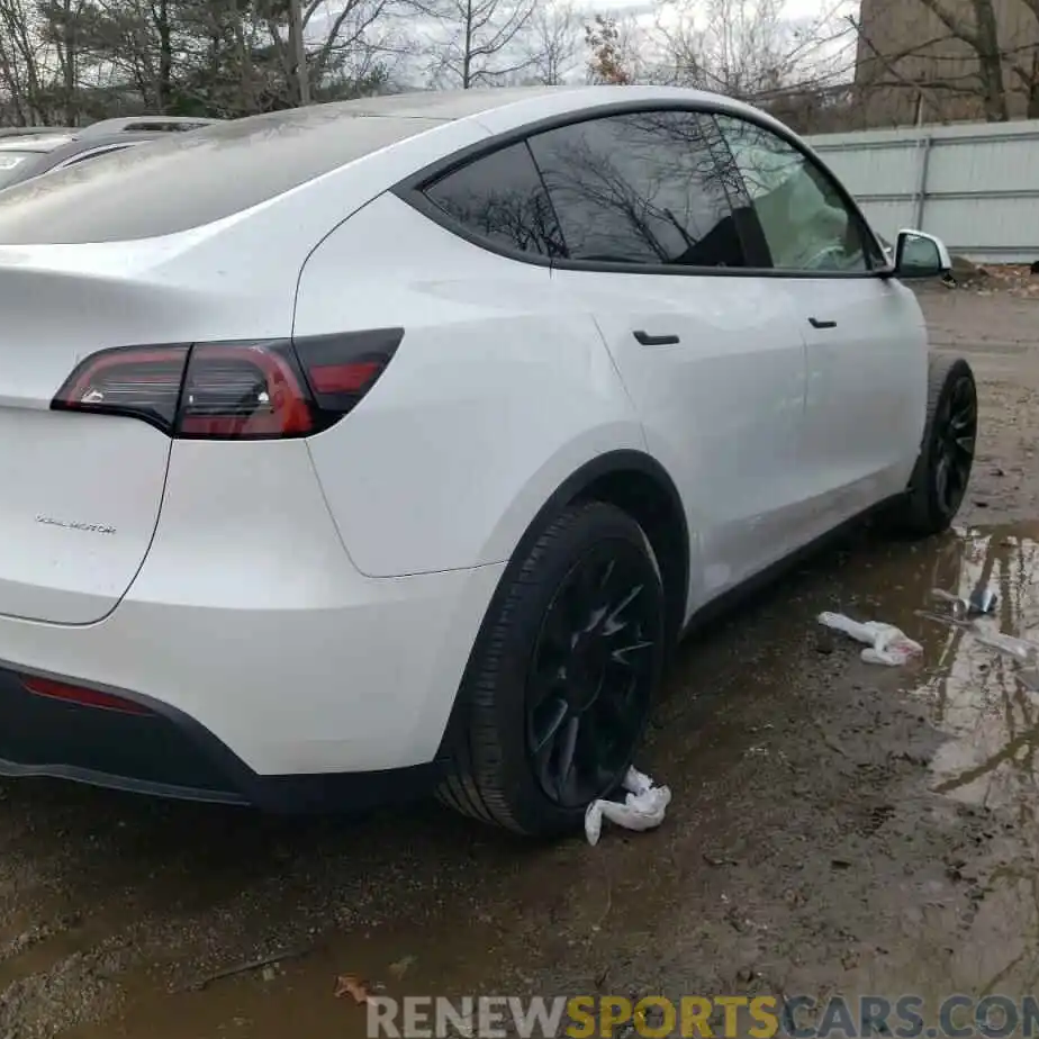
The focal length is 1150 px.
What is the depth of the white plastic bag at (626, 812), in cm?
275.0
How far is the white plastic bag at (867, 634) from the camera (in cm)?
381.1
